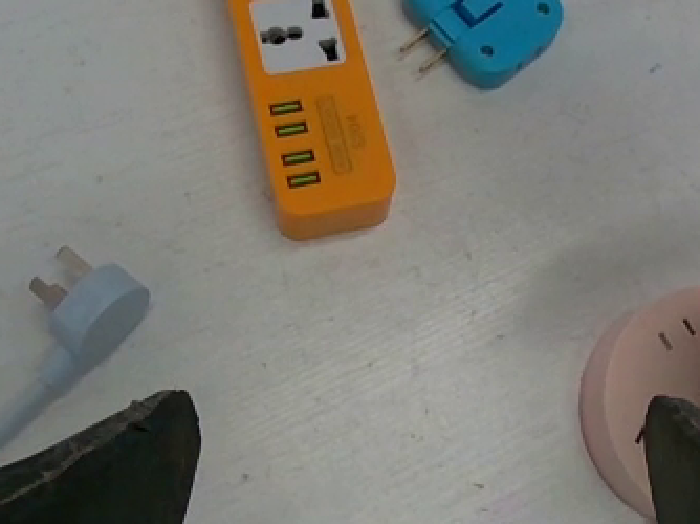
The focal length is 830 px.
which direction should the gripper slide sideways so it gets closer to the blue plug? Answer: right
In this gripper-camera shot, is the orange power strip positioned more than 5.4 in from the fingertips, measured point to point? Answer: yes
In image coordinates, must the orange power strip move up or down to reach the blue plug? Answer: up
